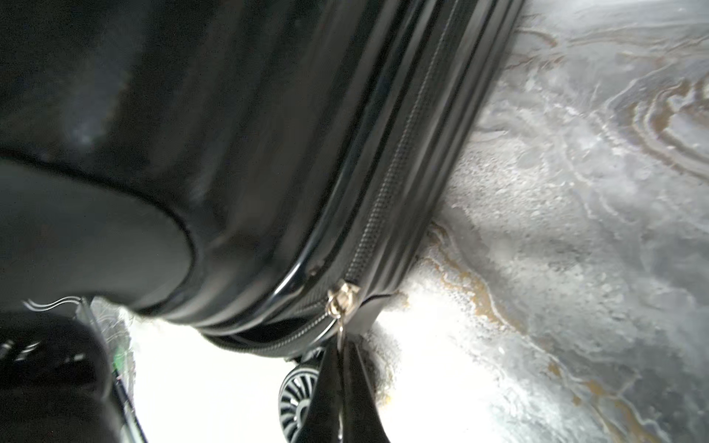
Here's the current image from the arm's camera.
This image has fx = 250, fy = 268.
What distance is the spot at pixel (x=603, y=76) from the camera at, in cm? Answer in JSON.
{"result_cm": 14.7}
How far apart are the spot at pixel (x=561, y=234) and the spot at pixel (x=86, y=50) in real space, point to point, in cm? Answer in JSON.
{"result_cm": 19.6}
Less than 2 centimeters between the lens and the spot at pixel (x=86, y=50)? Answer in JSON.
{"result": false}
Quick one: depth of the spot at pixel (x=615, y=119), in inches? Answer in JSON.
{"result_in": 5.5}
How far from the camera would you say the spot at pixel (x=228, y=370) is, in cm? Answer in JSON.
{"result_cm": 25.6}
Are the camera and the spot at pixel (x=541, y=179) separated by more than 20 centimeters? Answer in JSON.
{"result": false}
